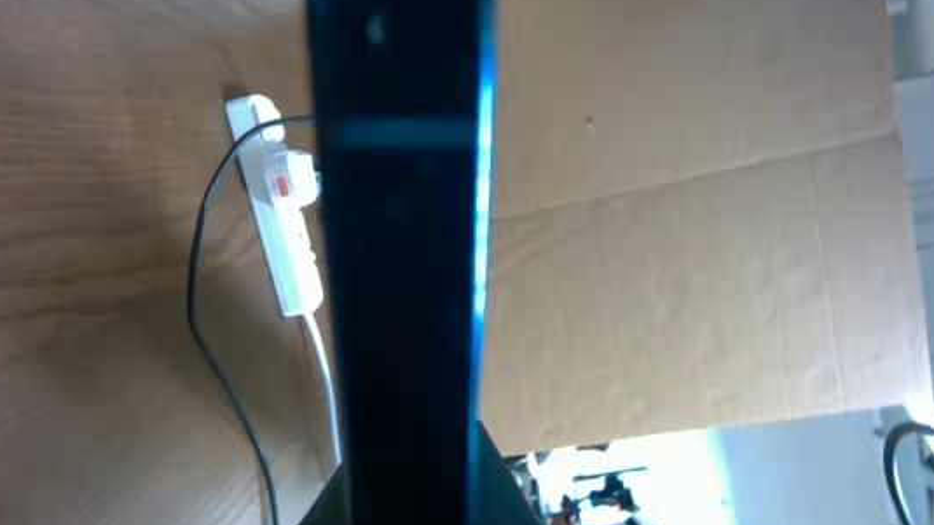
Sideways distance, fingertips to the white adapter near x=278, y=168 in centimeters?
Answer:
left: 14
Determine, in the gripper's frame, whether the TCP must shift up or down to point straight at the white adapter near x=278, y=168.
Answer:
down
